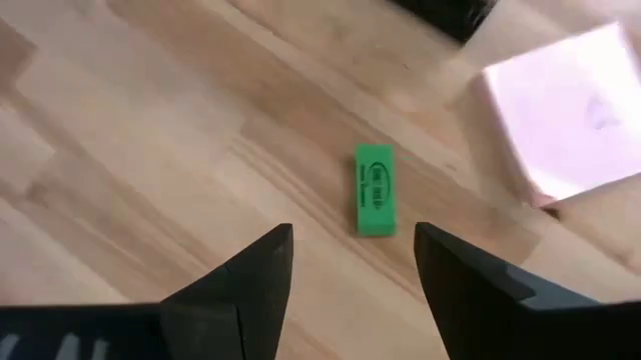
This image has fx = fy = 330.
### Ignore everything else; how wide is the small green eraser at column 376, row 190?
About 0.8 inches across.

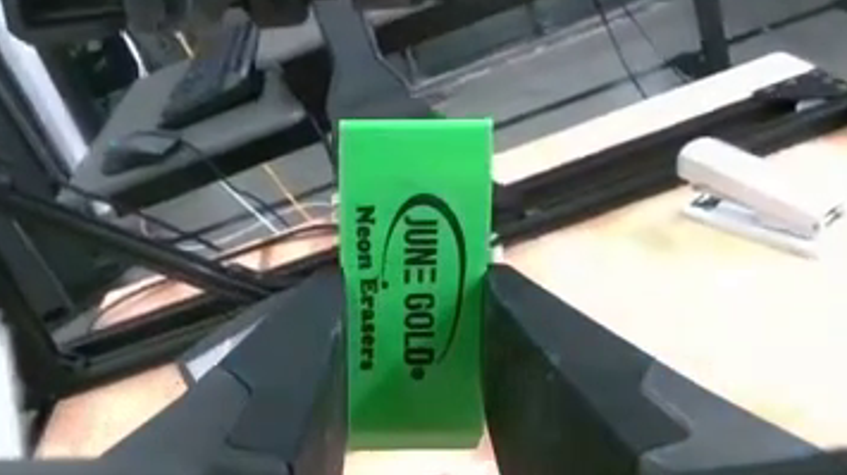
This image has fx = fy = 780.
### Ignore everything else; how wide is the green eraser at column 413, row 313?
About 0.7 inches across.

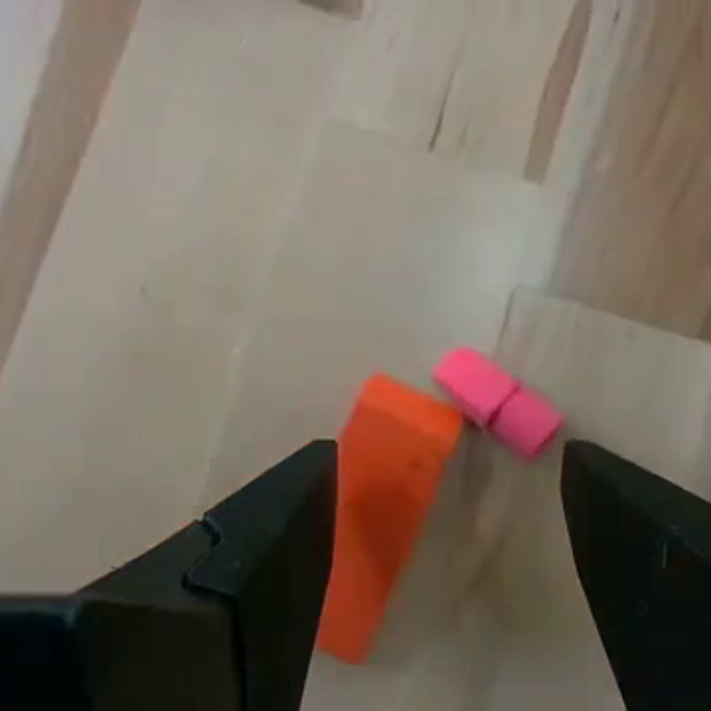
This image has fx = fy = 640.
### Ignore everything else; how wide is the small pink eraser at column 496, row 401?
About 0.6 inches across.

